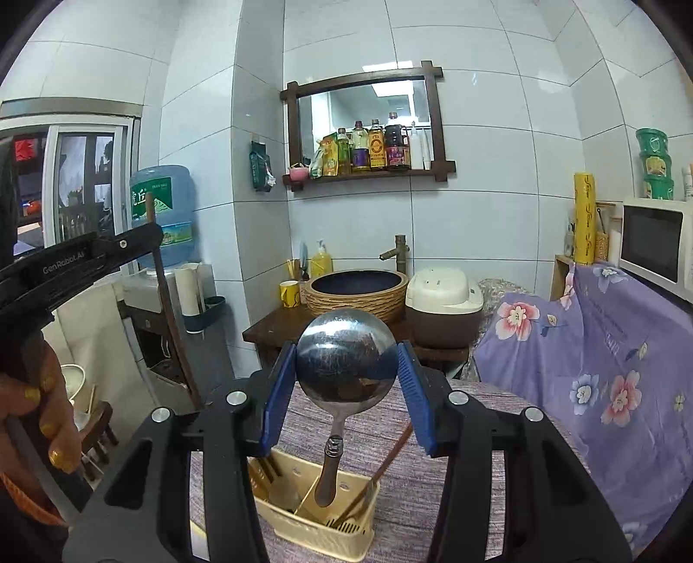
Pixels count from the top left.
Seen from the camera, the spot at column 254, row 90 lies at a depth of 90 cm.
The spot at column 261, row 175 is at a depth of 95 cm.
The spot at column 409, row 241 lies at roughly 114 cm from the camera.
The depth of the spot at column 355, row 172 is 104 cm.
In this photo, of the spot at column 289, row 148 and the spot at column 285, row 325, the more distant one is the spot at column 289, row 148.
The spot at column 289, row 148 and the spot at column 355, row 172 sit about 38 cm from each other.
